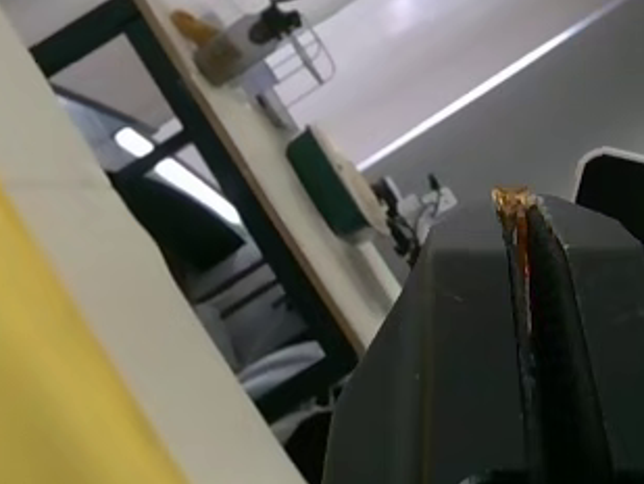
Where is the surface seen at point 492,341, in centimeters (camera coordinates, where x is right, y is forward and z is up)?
(1.4, 6.7, -0.8)

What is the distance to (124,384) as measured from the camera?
49.5 centimetres

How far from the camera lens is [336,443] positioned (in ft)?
0.219

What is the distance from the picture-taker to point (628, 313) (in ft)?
0.224

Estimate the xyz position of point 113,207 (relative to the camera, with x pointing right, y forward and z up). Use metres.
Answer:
(-0.167, 0.686, 0.030)

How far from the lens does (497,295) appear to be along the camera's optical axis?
0.235 ft

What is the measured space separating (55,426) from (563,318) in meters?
0.364

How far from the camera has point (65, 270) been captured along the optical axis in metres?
0.529

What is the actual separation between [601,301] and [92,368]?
0.433m

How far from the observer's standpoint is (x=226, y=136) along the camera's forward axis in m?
1.369

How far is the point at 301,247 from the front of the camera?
1382 mm

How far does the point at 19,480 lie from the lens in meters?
0.349

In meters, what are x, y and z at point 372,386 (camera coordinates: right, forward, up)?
(0.004, 0.070, -0.012)

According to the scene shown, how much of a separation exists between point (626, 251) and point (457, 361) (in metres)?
0.022

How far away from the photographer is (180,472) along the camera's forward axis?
0.491m

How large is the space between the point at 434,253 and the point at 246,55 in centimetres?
146.3
